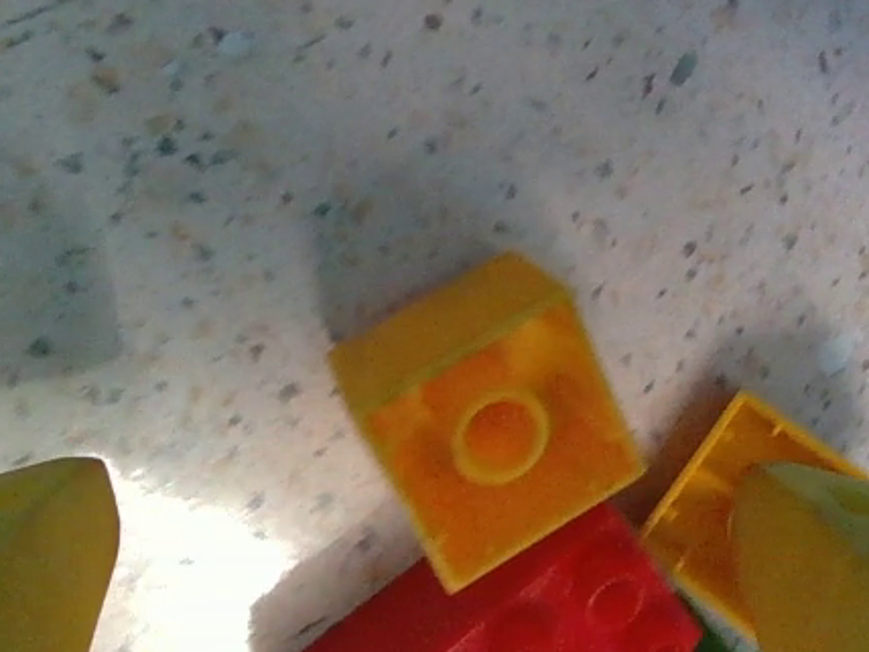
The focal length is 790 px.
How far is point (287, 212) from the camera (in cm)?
11.1
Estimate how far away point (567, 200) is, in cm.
12.2
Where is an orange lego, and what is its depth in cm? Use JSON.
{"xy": [480, 399], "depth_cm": 10.3}
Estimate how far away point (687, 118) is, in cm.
12.4
